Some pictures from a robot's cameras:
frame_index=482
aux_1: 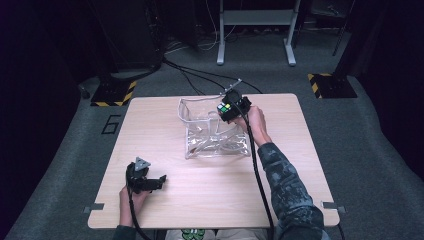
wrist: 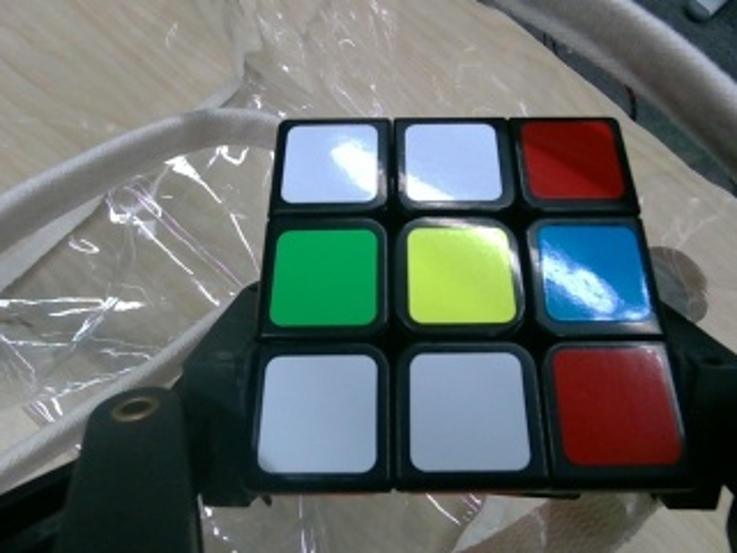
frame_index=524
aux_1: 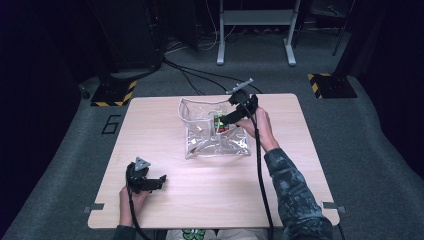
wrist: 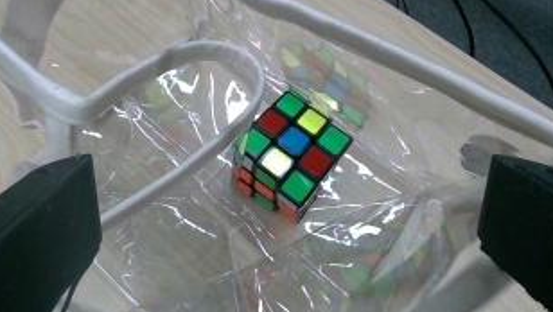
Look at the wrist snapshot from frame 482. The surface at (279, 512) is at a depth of 0.218 m.
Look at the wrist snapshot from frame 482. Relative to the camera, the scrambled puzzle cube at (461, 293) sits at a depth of 0.074 m.
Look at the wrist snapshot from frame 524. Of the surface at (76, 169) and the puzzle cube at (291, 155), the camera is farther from the puzzle cube at (291, 155).
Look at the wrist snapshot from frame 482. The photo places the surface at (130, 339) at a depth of 0.236 m.
